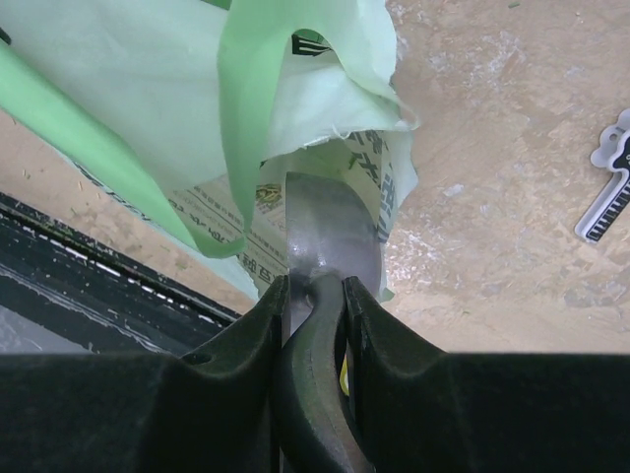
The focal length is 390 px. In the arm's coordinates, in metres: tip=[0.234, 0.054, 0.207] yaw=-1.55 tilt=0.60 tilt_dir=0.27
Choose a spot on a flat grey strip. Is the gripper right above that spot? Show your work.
Flat grey strip: pixel (325, 227)
Spot straight below the gripper: (359, 190)
Gap right in the image ≈ 0.002 m
Gap up in the image ≈ 0.022 m, ignoring height (the point only appears below the landing spot because of the viewpoint)
Image right, in the arm's axes = (cos(yaw), sin(yaw)) = (cos(-1.55), sin(-1.55)) = (0.021, -1.000)
Image up, in the arm's axes = (-sin(yaw), cos(yaw)) = (1.000, 0.021)
Move = gap right * image right + gap up * image up = 0.002 * (0.021, -1.000) + 0.022 * (1.000, 0.021) = (0.022, -0.002) m
New position = tip + move = (0.234, 0.054) + (0.022, -0.002) = (0.256, 0.052) m
Length of the move = sqrt(0.022^2 + (-0.002)^2) = 0.022 m
Lined up (within 0.02 m)? 0.022 >= 0.02, so no
